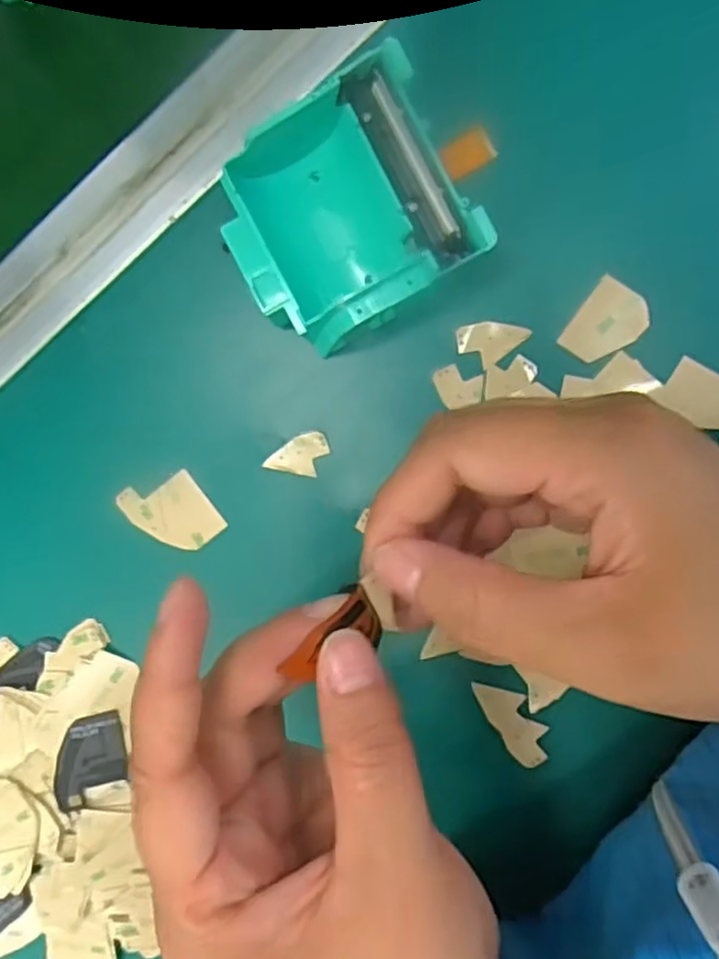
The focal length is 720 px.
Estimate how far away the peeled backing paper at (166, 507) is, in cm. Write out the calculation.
Edge pixels: (115, 499), (227, 526)
True size ≈ 4.6 cm
Size in pixels = √((227 - 115)² + (526 - 499)²) = 115 px
Depth = focal length × true size / size in pixels = 720 × 4.6 / 115 = 28.8 cm
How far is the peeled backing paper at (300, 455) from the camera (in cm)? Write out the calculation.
Edge pixels: (262, 466), (328, 442)
True size ≈ 2.7 cm
Size in pixels = √((328 - 262)² + (466 - 442)²) = 70 px
Depth = focal length × true size / size in pixels = 720 × 2.7 / 70 = 27.8 cm
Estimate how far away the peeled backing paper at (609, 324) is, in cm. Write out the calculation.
Edge pixels: (634, 290), (581, 361)
True size ≈ 3.2 cm
Size in pixels = √((634 - 581)² + (361 - 290)²) = 89 px
Depth = focal length × true size / size in pixels = 720 × 3.2 / 89 = 25.9 cm
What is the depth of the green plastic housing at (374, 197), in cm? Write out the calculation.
Edge pixels: (243, 278), (438, 154)
True size ≈ 8.2 cm
Size in pixels = √((438 - 243)² + (278 - 154)²) = 231 px
Depth = focal length × true size / size in pixels = 720 × 8.2 / 231 = 25.6 cm
